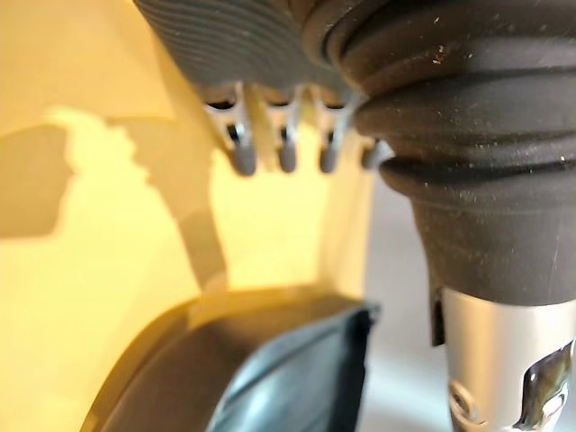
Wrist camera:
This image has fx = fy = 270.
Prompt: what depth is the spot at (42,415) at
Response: Close to 2.9 in.

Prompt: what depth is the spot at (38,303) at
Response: Close to 2.8 in.

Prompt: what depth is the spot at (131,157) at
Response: Close to 3.5 in.

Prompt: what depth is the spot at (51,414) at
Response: Close to 3.0 in.

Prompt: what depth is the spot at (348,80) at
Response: Close to 2.7 in.

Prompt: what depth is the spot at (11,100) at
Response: Close to 2.5 in.

